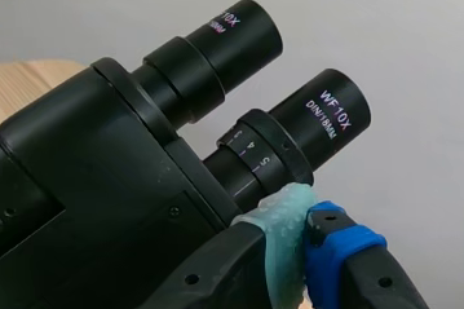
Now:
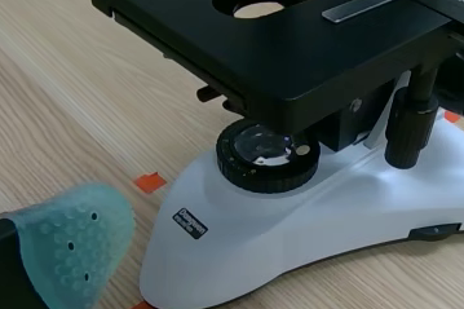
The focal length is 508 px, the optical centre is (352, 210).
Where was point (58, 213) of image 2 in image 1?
moved
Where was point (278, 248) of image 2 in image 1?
out of view
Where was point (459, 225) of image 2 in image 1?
out of view
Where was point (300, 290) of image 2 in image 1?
out of view
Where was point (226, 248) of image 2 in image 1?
out of view
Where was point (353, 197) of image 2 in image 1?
out of view
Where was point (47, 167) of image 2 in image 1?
out of view
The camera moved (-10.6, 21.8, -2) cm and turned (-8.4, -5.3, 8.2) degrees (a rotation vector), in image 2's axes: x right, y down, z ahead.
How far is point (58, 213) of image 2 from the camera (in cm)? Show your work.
Same point in image 1: it moved, so can't triangulate
Estimated depth ≈ 9.4 cm
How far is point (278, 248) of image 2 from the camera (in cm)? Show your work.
Same point in image 1: out of view, so can't triangulate
Estimated depth ≈ 31.4 cm
